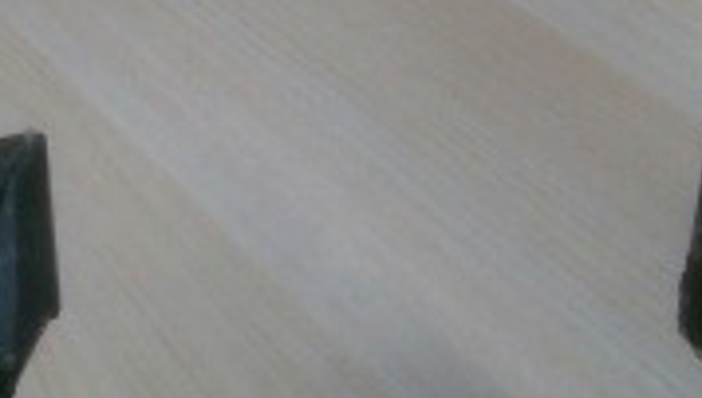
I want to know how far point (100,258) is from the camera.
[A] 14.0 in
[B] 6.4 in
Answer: [B]
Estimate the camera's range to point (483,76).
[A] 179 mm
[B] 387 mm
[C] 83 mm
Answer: [A]
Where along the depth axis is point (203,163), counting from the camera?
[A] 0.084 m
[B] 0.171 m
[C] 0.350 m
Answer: [B]
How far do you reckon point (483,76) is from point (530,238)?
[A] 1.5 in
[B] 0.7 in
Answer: [A]
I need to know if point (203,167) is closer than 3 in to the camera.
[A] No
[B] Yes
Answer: [A]
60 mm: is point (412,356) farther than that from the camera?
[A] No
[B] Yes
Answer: [B]
